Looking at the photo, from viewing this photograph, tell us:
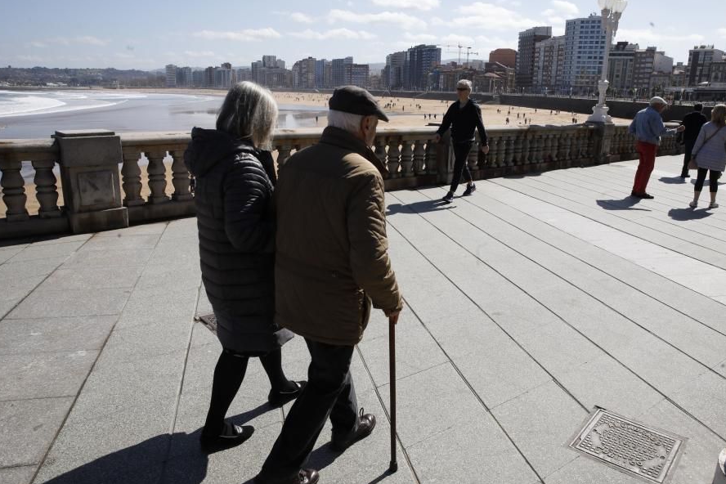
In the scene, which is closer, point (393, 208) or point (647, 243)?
point (647, 243)

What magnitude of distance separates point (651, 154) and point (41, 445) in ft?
29.4

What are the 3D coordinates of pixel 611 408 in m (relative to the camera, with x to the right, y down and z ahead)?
(1.36, 0.91, 2.91)

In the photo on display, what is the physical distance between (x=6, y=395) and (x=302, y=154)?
2.28 m

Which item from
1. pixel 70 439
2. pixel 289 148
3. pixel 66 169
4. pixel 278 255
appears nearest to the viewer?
pixel 278 255

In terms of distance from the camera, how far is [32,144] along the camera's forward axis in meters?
5.84

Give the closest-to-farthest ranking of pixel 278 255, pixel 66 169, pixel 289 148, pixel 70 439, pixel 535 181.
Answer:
pixel 278 255, pixel 70 439, pixel 66 169, pixel 289 148, pixel 535 181

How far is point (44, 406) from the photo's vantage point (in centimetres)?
292

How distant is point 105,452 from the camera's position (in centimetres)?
257

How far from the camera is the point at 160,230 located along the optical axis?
644 cm

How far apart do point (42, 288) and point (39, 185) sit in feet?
6.53

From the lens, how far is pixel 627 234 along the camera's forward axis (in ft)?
21.0

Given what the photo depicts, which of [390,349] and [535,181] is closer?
[390,349]

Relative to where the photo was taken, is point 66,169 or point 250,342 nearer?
point 250,342

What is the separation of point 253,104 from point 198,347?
187 cm

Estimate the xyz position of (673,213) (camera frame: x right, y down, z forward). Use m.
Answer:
(4.48, -0.41, 7.64)

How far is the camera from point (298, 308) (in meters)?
2.19

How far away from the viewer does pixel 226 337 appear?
2483 millimetres

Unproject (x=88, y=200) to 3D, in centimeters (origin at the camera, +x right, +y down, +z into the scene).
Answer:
(-313, -47, 618)

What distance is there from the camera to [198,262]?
206 inches

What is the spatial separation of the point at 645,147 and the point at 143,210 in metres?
7.63

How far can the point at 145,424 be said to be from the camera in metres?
2.78

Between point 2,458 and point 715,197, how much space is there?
941 cm
